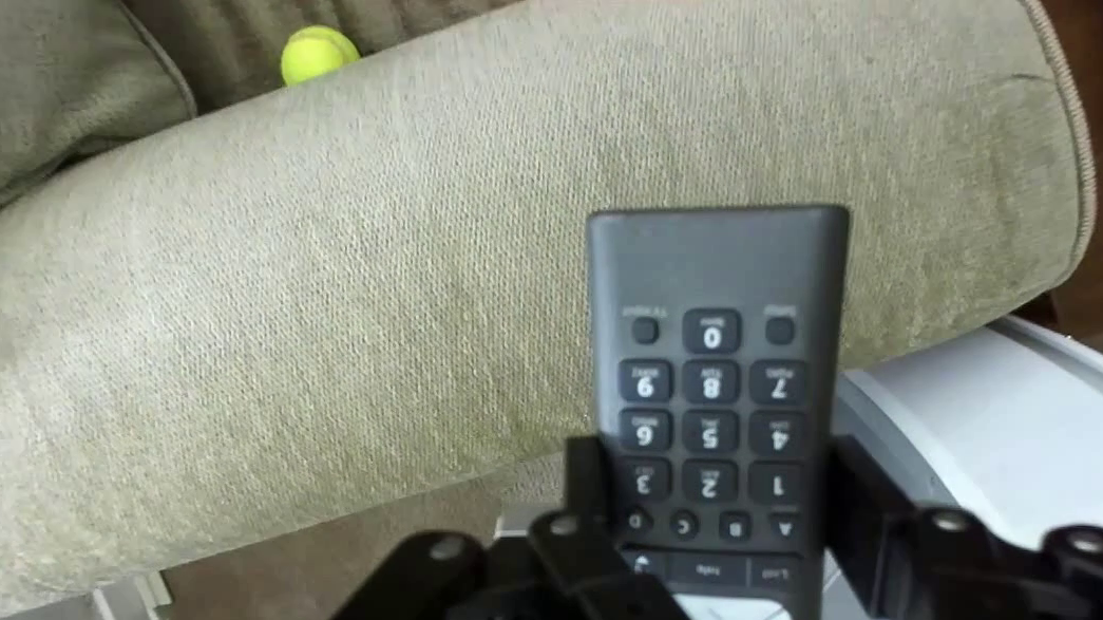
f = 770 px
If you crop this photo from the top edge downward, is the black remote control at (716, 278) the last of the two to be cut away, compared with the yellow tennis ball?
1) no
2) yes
2)
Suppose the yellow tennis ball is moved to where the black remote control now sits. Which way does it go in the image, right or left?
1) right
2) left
1)
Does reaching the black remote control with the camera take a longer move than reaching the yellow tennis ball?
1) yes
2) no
2)
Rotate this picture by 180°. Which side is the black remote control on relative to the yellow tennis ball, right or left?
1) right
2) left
2)
